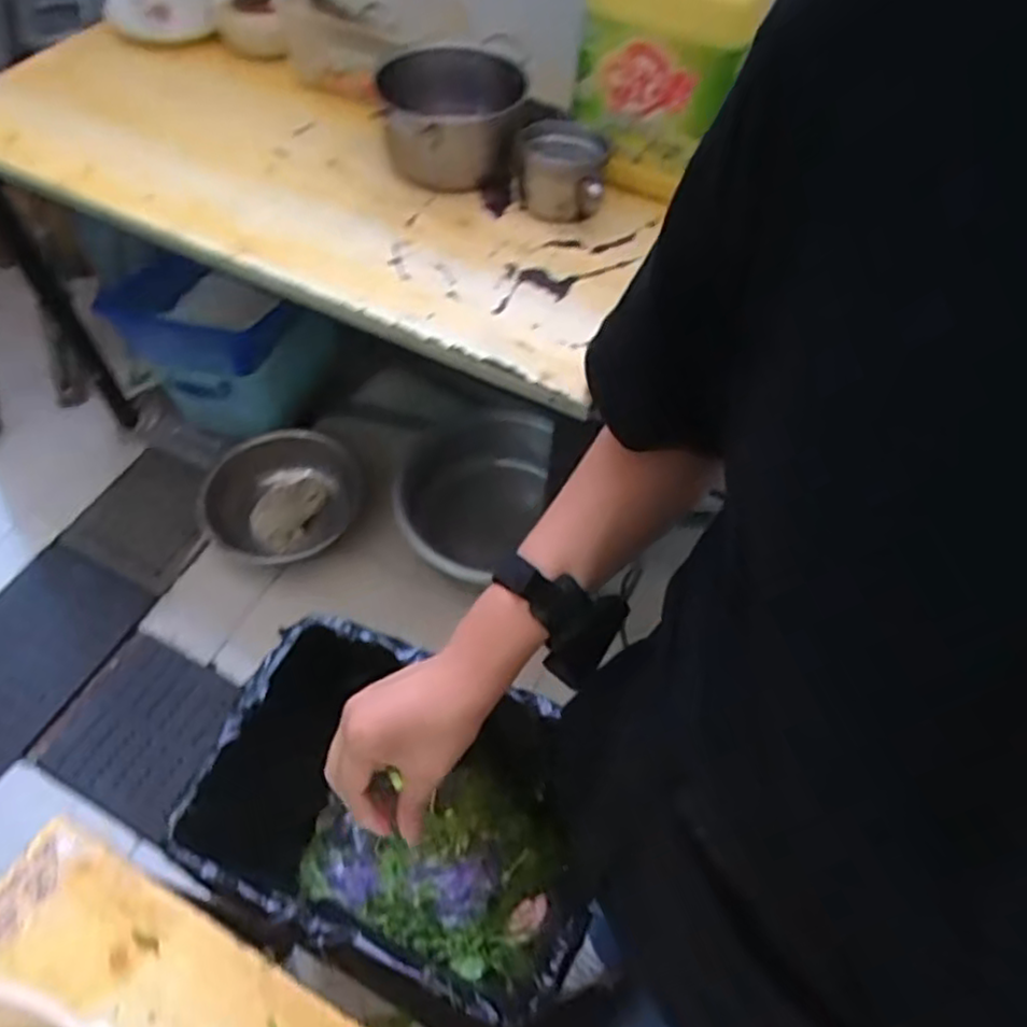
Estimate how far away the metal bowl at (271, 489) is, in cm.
165.3
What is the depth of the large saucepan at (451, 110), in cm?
114.1
